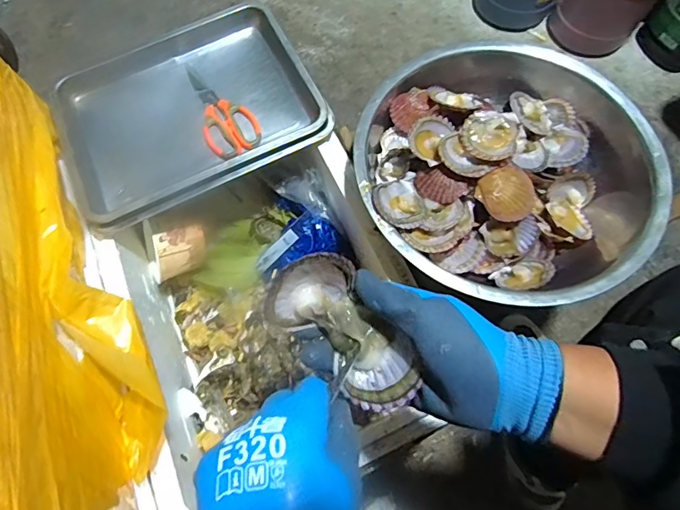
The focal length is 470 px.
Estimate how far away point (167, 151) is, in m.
0.726
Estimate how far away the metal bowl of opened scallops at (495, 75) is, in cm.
63.5
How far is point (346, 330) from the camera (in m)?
0.341
